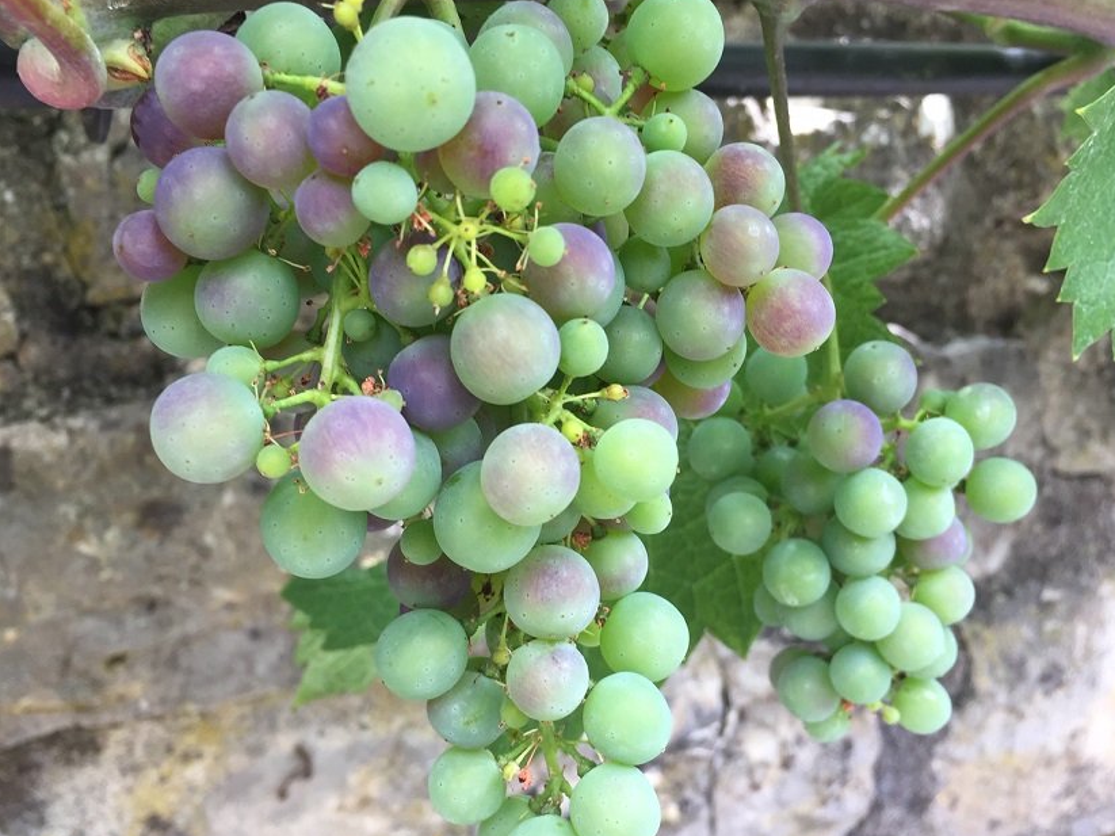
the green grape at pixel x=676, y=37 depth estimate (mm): 197
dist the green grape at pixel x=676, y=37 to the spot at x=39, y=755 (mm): 252
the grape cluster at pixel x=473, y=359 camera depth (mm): 176
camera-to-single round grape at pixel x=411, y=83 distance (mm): 163
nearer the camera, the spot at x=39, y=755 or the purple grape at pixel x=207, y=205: purple grape at pixel x=207, y=205
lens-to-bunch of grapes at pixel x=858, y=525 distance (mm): 246
